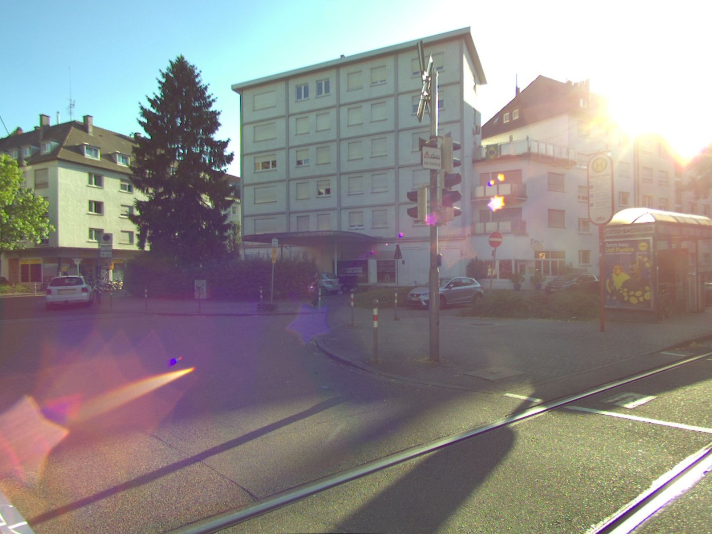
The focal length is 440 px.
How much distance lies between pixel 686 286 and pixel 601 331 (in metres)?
6.34

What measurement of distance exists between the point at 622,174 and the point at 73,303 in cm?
4639

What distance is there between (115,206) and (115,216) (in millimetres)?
992

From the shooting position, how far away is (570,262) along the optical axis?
38.7 meters

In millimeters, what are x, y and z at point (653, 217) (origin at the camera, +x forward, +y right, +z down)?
(11571, 7473, -1210)

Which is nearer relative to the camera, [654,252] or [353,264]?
[654,252]

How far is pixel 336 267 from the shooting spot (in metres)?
33.7

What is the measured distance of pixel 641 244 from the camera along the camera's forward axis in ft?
38.8

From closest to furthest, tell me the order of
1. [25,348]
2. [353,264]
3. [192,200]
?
[25,348] → [192,200] → [353,264]

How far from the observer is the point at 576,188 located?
3966 centimetres

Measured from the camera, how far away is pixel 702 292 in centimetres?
1435

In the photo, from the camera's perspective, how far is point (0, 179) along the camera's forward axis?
3612cm

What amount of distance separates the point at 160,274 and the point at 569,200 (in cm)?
3311

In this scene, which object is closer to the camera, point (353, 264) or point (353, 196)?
point (353, 264)

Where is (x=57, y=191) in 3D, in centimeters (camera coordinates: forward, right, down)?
(4117, -2863, -707)

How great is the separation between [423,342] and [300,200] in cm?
3205

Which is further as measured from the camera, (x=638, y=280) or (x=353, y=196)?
(x=353, y=196)

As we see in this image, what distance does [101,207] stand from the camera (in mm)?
45260

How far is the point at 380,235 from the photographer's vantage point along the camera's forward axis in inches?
1445

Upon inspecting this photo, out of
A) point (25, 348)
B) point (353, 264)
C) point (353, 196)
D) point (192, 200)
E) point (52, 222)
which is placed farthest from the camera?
point (52, 222)

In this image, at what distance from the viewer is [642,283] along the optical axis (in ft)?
38.7

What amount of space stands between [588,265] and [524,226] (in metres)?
9.01

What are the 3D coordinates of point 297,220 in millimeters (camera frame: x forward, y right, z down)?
(40016, -5302, -4097)
